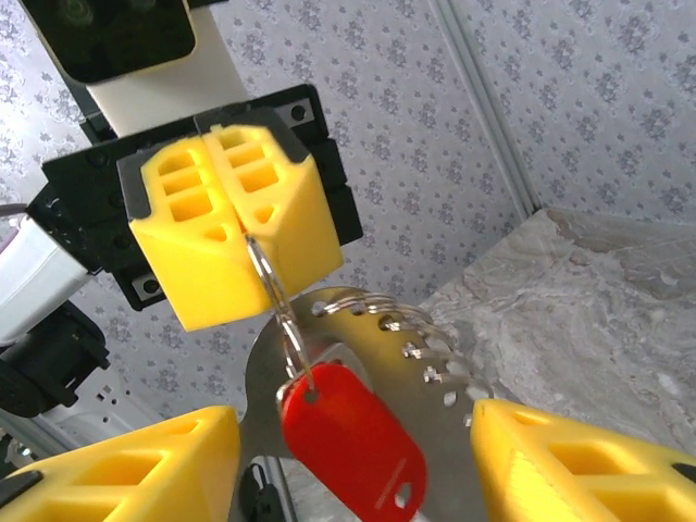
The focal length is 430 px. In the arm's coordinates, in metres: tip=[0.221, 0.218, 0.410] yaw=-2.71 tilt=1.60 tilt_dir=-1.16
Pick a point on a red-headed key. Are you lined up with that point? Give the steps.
Red-headed key: at (353, 440)
Spot straight below the gripper: (354, 422)
Error right in the picture: about -0.001 m
Error up in the picture: about -0.003 m
Picture right, in the arm's axes = (cos(yaw), sin(yaw)) = (cos(-2.71), sin(-2.71)) = (-0.908, -0.418)
Picture up, in the arm's axes = (-sin(yaw), cos(yaw)) = (0.418, -0.908)
Move = error right * picture right + error up * picture up = -0.001 * (-0.908, -0.418) + (-0.003) * (0.418, -0.908) = (0.000, 0.003) m
New position = tip + move = (0.221, 0.218) + (0.000, 0.003) = (0.221, 0.221) m
Distance to move = sqrt(0.000^2 + 0.003^2) = 0.003 m
Lined up (within 0.02 m)? 0.003 < 0.02, so yes
